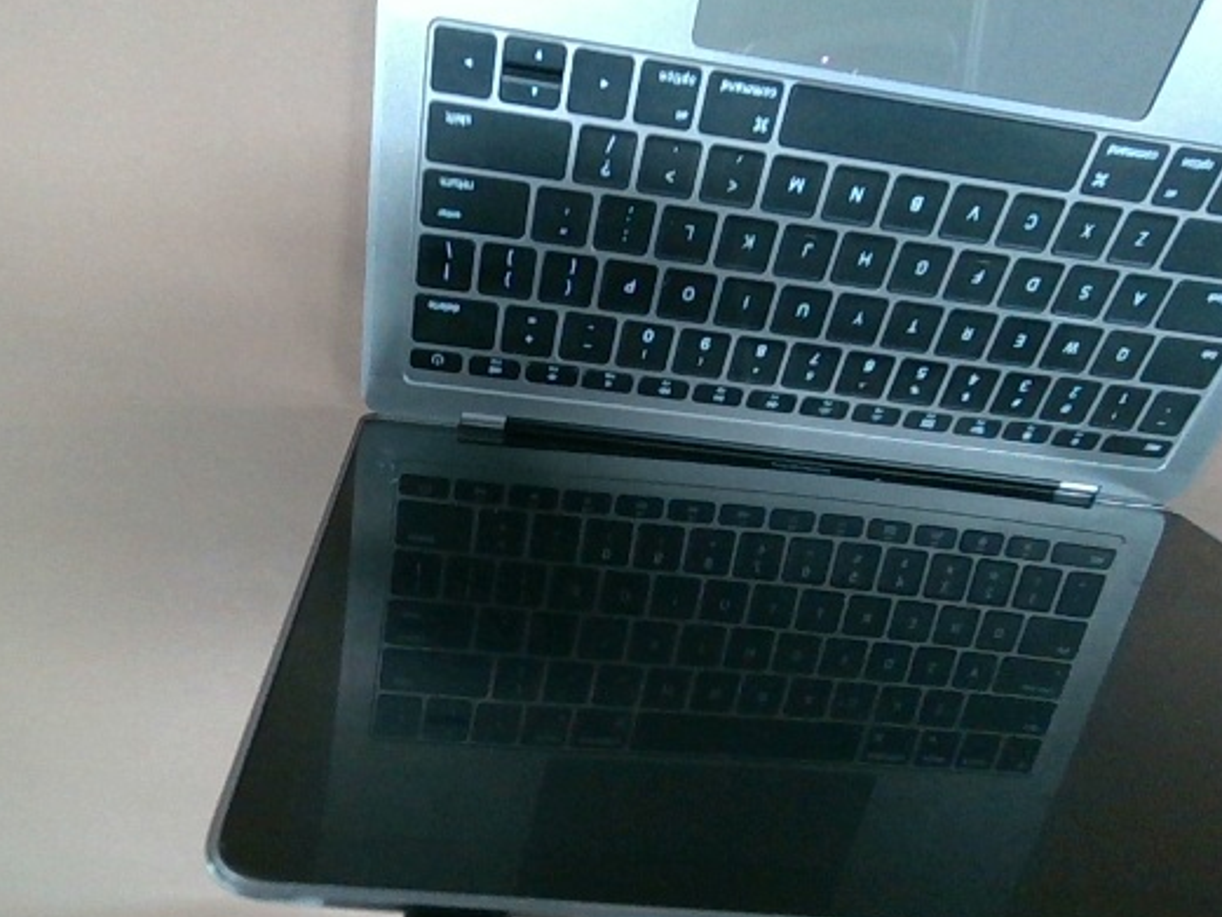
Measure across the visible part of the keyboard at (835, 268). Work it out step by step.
Real size ≈ 10.2 cm
Edge pixels: (817, 423), (856, 94)
Size in the image = √((856 − 817)² + (423 − 94)²) = 331 px
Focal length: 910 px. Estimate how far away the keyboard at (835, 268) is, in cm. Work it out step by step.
Depth = focal length × real size ÷ size in the image = 910 × 10.2 ÷ 331 = 28.0 cm
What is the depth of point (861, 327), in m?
0.293
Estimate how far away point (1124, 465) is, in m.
0.325
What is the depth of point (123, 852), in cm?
43.3
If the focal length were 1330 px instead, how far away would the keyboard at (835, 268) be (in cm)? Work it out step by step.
Depth = focal length × real size ÷ size in the image = 1330 × 10.2 ÷ 331 = 41.0 cm
